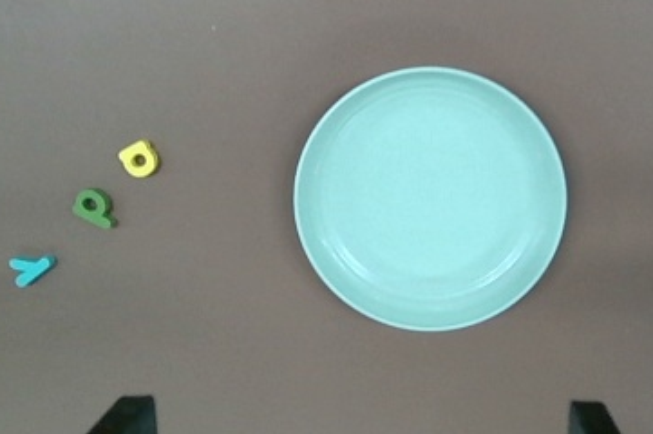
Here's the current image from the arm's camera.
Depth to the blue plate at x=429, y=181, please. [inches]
I'd say 20.8 in.

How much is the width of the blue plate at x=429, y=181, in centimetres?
Around 19.7 cm, I'd say.

